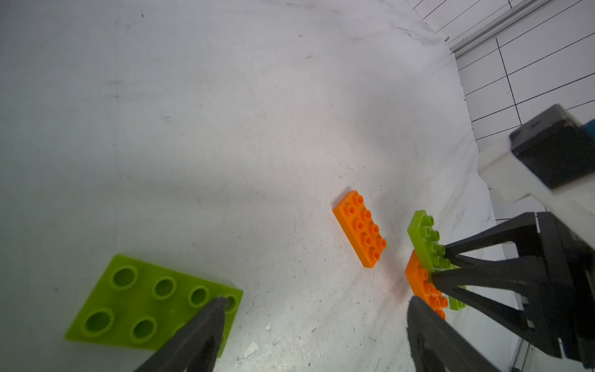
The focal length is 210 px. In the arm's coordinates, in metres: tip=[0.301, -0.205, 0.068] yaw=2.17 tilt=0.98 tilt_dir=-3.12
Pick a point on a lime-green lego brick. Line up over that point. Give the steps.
Lime-green lego brick: pixel (143, 295)
Where the gripper would land: (254, 290)
Error right in the picture: about -0.058 m
Error up in the picture: about 0.005 m (as if seen from straight overhead; perspective puts the point's pixel below the landing spot)
Picture right, in the arm's axes = (cos(yaw), sin(yaw)) = (cos(2.17), sin(2.17)) = (-0.564, 0.826)
Picture up, in the arm's axes = (-sin(yaw), cos(yaw)) = (-0.826, -0.564)
Move = error right * picture right + error up * picture up = -0.058 * (-0.564, 0.826) + 0.005 * (-0.826, -0.564) = (0.029, -0.051) m
Goal = tip + move = (0.301, -0.205) + (0.029, -0.051) = (0.330, -0.256) m
Length of the move = sqrt(0.029^2 + (-0.051)^2) = 0.059 m
Lined up already (within 0.02 m)? 0.059 >= 0.02, so no
